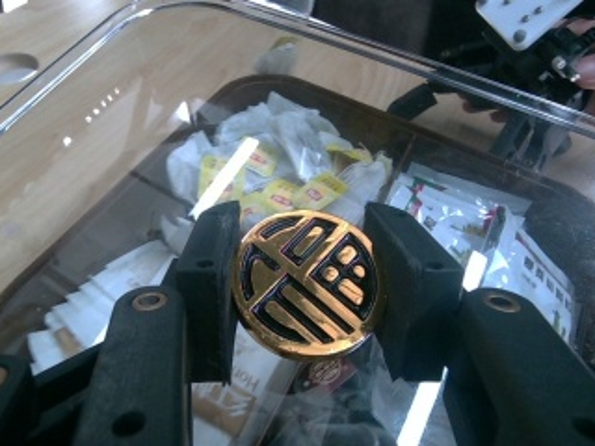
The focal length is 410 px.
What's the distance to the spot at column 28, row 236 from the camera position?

Roughly 25.3 cm.

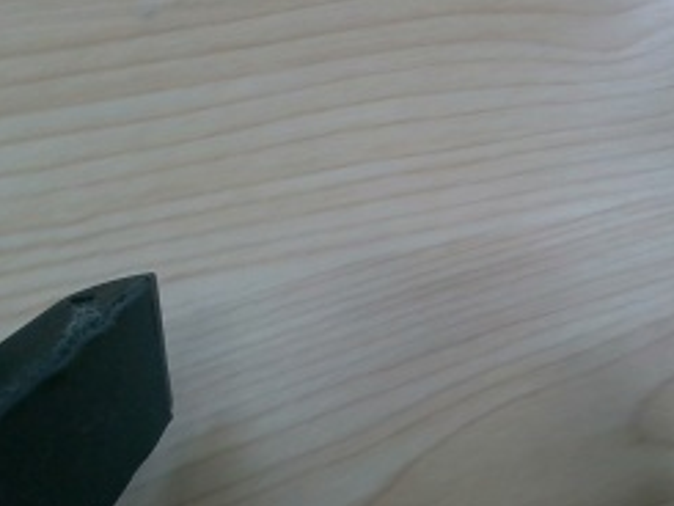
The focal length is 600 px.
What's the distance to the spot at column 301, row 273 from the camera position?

Roughly 12.2 cm.

